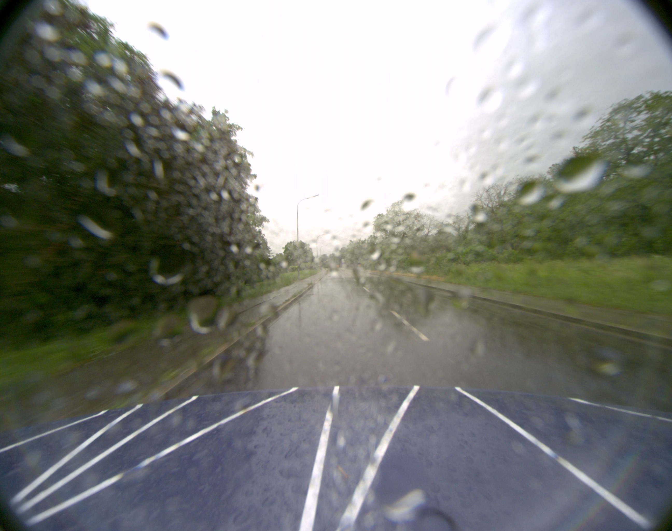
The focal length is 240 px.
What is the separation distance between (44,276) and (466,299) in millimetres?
12131

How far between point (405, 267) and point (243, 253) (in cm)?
2706

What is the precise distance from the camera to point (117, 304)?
5937 mm

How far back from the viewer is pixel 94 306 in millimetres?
5722

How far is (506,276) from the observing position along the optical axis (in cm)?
1158

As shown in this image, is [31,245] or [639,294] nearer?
[31,245]

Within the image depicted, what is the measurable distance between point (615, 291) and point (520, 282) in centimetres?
359

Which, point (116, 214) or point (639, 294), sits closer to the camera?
point (116, 214)

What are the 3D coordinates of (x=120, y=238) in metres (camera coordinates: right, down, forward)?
(-4.94, -0.67, 5.38)

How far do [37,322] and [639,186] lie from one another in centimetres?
2833

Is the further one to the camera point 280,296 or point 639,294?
point 280,296

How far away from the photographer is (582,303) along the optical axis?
7369 millimetres

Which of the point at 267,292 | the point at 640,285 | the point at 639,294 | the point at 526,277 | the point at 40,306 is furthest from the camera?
the point at 267,292

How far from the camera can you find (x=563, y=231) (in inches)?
1763

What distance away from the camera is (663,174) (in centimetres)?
1648

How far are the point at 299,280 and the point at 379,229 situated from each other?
53.2 m

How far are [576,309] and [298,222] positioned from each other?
2175cm

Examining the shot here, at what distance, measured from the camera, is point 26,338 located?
416 cm

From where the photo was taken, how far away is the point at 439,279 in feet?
63.6

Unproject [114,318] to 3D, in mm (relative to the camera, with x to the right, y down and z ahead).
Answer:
(-5584, 1250, 5915)

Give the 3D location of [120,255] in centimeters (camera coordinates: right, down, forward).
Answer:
(-487, -28, 530)

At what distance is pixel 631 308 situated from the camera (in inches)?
244

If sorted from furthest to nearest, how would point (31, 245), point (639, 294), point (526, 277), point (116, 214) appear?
point (526, 277)
point (639, 294)
point (116, 214)
point (31, 245)
